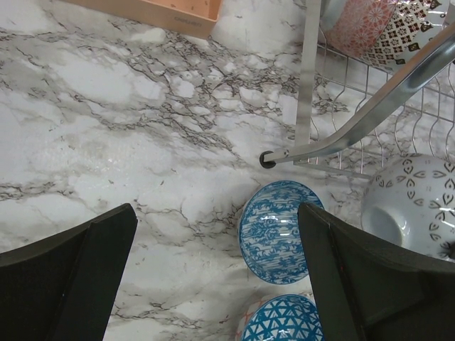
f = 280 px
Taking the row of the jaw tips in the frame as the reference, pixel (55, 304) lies below it.
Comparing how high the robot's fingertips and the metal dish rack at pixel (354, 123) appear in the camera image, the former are lower.
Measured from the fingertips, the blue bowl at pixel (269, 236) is 23.1 cm away.
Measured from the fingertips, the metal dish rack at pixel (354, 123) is 14.4 cm away.
